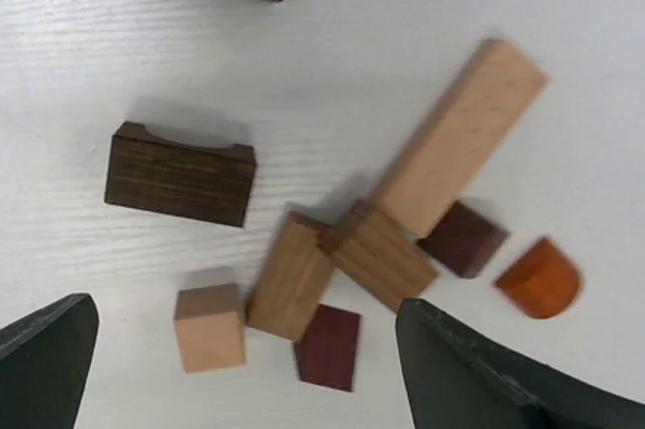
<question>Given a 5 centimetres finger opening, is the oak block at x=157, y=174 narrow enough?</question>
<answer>yes</answer>
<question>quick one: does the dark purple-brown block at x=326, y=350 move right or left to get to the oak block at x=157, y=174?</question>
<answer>left</answer>
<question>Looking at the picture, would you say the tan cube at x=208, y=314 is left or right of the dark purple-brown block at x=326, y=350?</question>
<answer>left</answer>
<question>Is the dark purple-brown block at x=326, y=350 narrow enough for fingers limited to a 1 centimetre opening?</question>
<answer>no</answer>
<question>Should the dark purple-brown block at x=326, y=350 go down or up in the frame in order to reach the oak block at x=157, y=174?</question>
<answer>up</answer>
